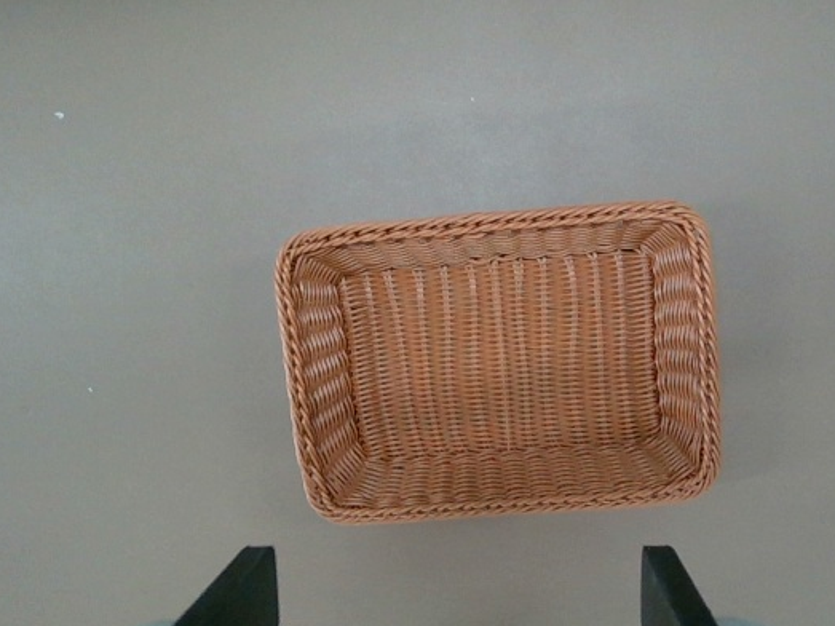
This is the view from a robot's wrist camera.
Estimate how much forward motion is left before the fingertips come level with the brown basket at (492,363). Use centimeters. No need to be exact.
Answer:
~39 cm
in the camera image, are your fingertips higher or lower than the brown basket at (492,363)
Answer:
lower
